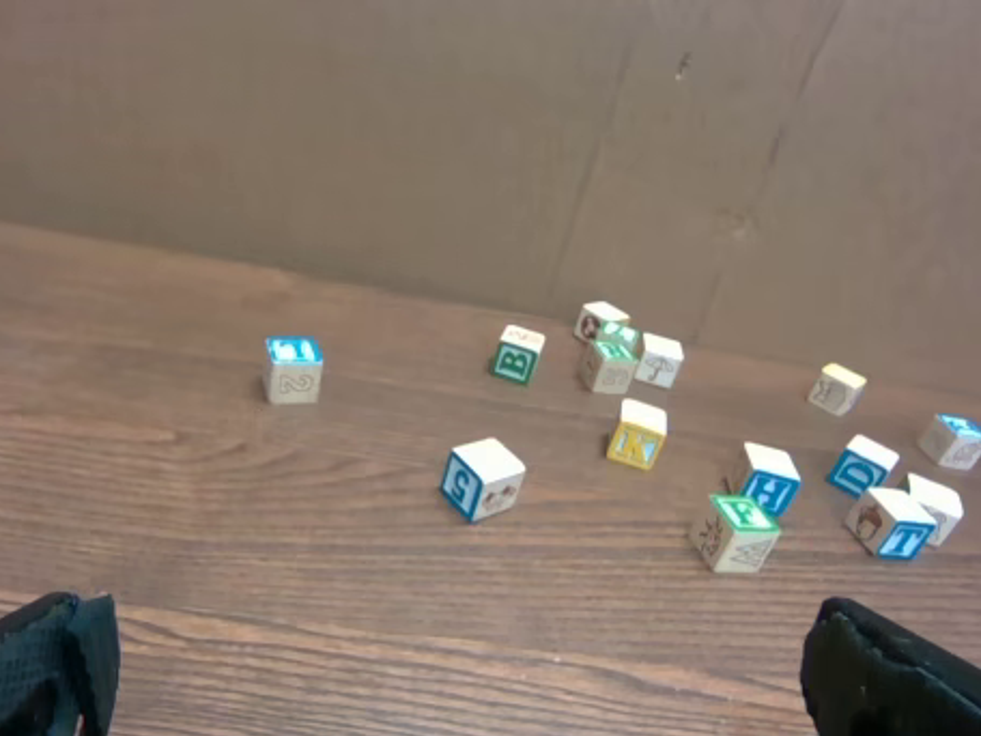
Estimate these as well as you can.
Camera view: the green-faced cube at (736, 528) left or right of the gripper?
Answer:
The answer is right.
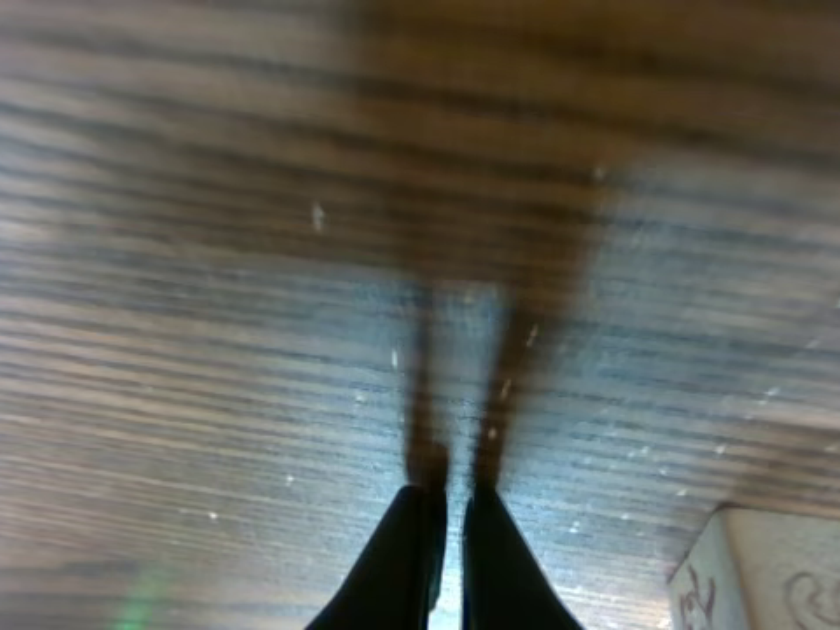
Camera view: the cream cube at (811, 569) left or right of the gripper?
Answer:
The answer is right.
